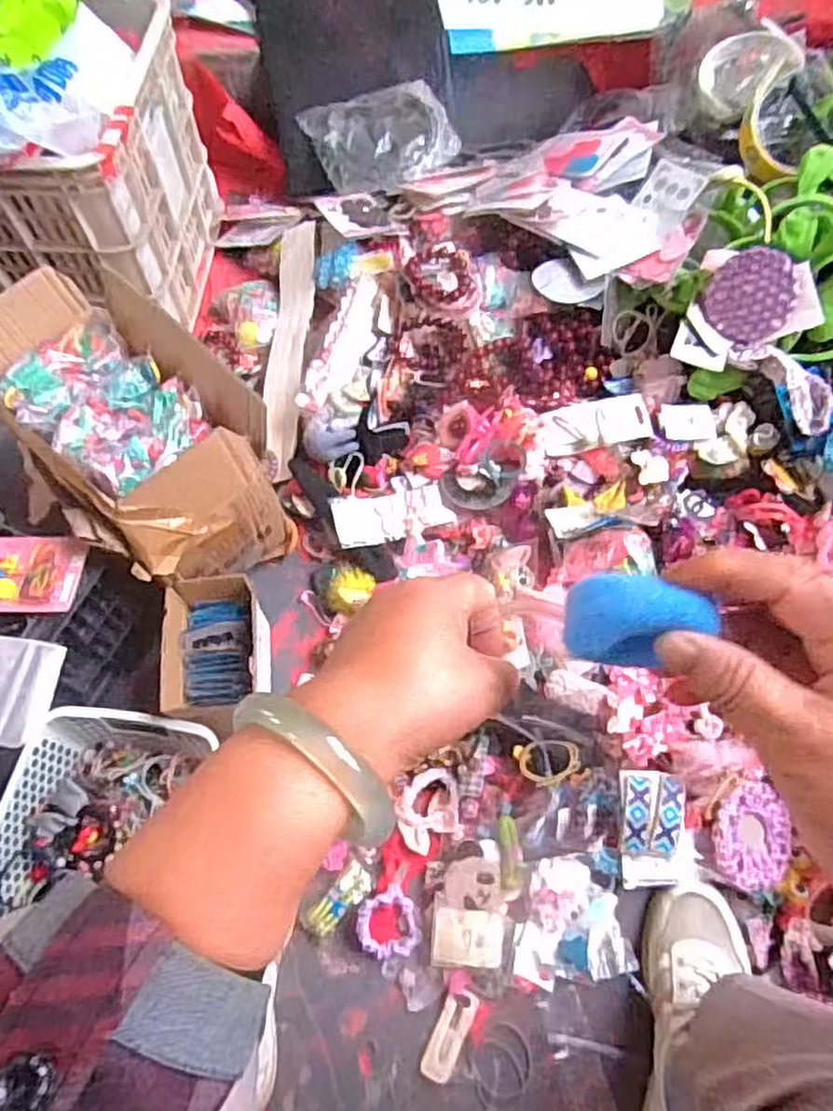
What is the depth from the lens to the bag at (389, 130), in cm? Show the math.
Opposite edges: (320, 166), (444, 106)
True size across the line of sight ≈ 20.3 cm
Apparent size = sqrt((444 - 320)^2 + (166 - 106)^2) = 138 px
Focal length ≈ 720 px
Distance from the camera = focal length * true size / apparent size = 720 * 20.3 / 138 = 105.9 cm
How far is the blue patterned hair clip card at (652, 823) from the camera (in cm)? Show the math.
Opposite edges: (655, 770), (657, 888)
True size across the line of sight ≈ 11.4 cm
Apparent size = sqrt((657 - 655)^2 + (888 - 770)^2) = 118 px
Distance from the camera = focal length * true size / apparent size = 720 * 11.4 / 118 = 69.6 cm
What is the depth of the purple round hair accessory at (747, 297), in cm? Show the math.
Opposite edges: (749, 248), (749, 347)
True size across the line of sight ≈ 11.2 cm
Apparent size = 347 - 248 = 99 px
Distance from the camera = focal length * true size / apparent size = 720 * 11.2 / 99 = 81.5 cm
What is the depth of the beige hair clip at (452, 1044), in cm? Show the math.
Opposite edges: (466, 991), (431, 1082)
True size across the line of sight ≈ 9.0 cm
Apparent size = sqrt((466 - 431)^2 + (1082 - 991)^2) = 97 px
Distance from the camera = focal length * true size / apparent size = 720 * 9.0 / 97 = 66.8 cm
